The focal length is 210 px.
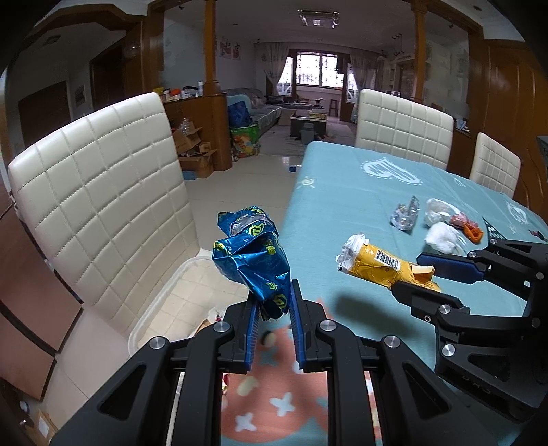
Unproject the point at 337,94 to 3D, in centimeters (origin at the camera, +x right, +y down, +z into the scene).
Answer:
(170.3, -373.2, 460.2)

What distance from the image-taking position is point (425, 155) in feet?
1.965

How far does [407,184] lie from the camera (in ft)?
1.300

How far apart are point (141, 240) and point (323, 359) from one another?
1.555ft

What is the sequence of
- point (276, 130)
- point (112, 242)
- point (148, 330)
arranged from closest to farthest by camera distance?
point (112, 242) → point (148, 330) → point (276, 130)

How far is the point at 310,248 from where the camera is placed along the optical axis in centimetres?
24.5

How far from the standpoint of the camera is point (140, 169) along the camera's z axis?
0.374 meters

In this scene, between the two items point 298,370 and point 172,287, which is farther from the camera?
point 172,287

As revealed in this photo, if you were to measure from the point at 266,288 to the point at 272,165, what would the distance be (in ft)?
7.864

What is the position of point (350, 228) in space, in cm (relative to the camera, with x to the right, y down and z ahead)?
(10.4, -0.7, 27.4)

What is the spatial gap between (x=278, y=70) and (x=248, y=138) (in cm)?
378.0

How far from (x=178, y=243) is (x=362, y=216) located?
18.78 inches

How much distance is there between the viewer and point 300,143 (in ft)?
9.888

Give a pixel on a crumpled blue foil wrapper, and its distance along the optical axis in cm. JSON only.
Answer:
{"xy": [253, 257], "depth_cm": 10.0}

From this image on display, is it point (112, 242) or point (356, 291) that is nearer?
point (356, 291)

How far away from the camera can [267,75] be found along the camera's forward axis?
177.63 inches

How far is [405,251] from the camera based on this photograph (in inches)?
9.40

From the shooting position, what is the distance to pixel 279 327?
6.68 inches

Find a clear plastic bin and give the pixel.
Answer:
(161, 309)
